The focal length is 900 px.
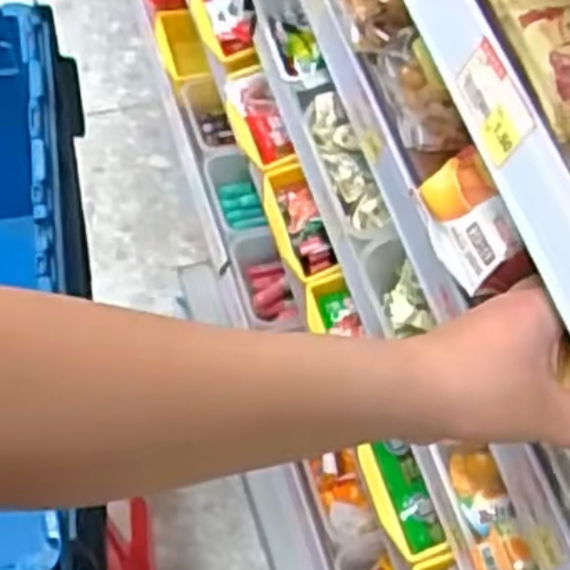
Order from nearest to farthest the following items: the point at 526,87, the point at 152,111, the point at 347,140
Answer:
1. the point at 526,87
2. the point at 347,140
3. the point at 152,111

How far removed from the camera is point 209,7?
4.543 ft

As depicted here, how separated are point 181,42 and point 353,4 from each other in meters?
1.097

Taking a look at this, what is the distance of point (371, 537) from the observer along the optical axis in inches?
47.16

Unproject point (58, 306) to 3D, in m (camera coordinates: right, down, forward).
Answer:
(-0.097, 0.010, 0.404)

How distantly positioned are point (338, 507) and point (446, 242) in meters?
0.709

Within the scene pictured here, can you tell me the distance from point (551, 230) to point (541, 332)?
0.182 ft

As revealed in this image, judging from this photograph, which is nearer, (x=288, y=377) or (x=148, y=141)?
(x=288, y=377)

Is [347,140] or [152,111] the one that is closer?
[347,140]

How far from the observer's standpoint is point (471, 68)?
1.701 ft

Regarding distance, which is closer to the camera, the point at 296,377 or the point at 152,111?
the point at 296,377

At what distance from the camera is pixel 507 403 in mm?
440

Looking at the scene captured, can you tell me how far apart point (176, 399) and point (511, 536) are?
1.183 ft

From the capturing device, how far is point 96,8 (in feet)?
7.206

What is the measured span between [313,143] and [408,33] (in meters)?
0.219

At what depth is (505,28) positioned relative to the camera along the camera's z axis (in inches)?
19.78

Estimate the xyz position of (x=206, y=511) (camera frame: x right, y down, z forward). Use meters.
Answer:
(-0.128, 0.371, 1.473)

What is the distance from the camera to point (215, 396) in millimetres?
401

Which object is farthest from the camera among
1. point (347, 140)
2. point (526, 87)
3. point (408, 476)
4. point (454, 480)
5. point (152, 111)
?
point (152, 111)

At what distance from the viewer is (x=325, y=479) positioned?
4.020 feet

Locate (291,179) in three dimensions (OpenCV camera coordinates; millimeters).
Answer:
(9, -135, 1181)

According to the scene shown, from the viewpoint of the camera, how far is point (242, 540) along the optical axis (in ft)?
4.740
